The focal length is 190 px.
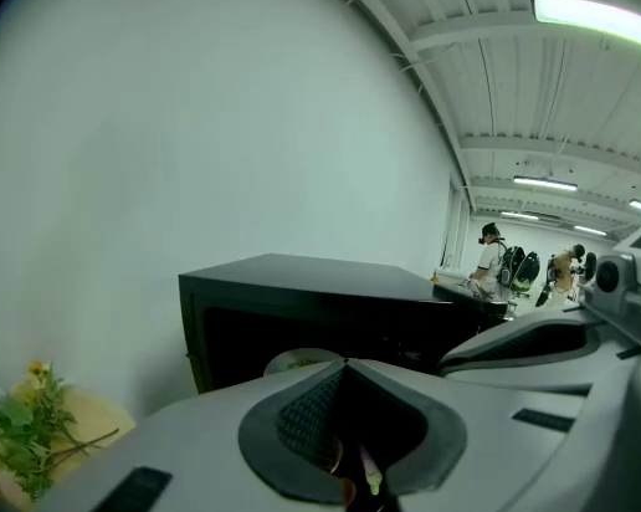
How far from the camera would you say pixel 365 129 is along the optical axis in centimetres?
105.4

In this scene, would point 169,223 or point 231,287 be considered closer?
point 231,287

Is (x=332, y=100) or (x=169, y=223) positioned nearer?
(x=169, y=223)

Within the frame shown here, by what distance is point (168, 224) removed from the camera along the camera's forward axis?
496 millimetres

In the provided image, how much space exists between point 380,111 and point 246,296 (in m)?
1.524

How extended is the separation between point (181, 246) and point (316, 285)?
53.3 cm

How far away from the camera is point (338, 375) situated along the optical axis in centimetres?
8.9

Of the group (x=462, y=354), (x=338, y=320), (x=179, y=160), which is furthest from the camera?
(x=179, y=160)

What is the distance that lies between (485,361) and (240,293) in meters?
0.221

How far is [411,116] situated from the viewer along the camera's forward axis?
1487 millimetres

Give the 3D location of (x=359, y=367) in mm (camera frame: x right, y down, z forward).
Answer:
(20, 59, 88)

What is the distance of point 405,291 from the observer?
0.231m

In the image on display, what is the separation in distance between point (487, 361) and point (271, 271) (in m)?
0.276

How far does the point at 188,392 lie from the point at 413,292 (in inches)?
33.87

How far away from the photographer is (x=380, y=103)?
1.128 metres

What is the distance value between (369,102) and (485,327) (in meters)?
1.423

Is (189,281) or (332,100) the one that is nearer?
(189,281)

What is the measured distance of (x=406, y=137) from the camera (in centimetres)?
145.1

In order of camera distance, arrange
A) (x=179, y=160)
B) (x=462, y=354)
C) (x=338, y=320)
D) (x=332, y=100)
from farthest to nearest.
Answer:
(x=332, y=100), (x=179, y=160), (x=338, y=320), (x=462, y=354)

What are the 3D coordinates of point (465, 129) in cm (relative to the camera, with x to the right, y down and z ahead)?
(220.5, -205.7, 216.3)

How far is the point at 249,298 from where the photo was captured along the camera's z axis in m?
0.203

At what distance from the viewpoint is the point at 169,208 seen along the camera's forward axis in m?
0.492

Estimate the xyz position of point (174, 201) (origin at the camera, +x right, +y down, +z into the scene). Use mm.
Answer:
(-446, -168, 499)
